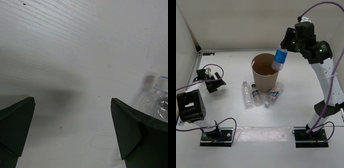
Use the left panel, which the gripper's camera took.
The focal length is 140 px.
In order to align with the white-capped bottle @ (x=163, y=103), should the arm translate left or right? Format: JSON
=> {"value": "right"}
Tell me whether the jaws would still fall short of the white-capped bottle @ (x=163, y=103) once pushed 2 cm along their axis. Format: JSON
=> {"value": true}
